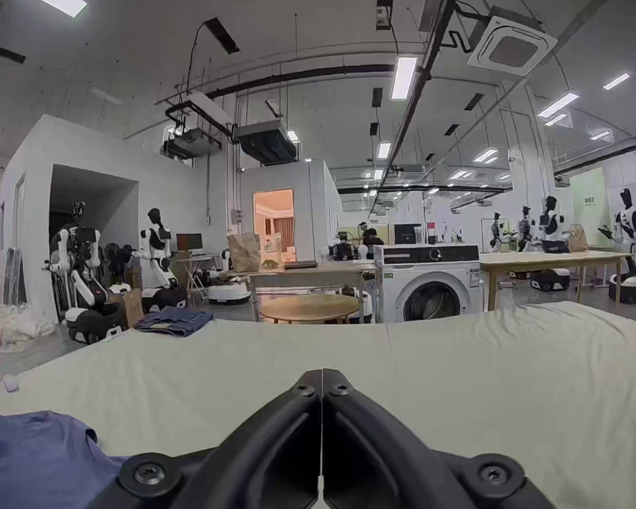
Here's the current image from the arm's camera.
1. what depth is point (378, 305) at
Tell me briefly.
The z-distance from the camera to point (378, 305) is 145cm.
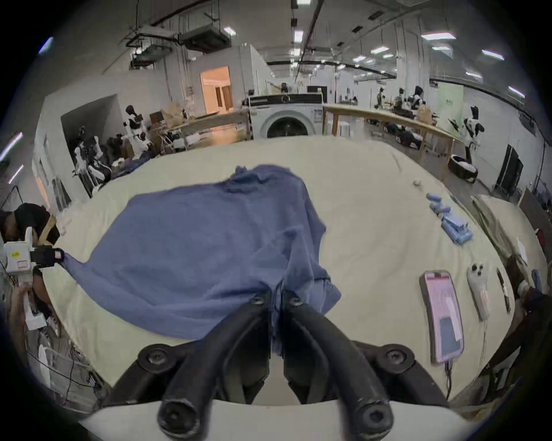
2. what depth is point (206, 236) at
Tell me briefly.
The z-distance from the camera to point (206, 236) is 31cm.
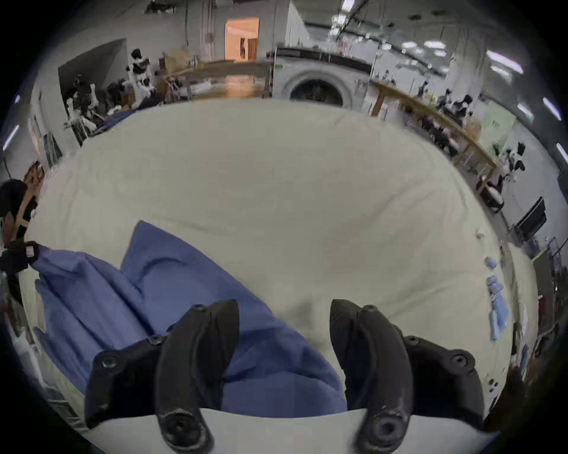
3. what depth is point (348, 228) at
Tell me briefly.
The z-distance from the camera to point (348, 228) is 20cm.
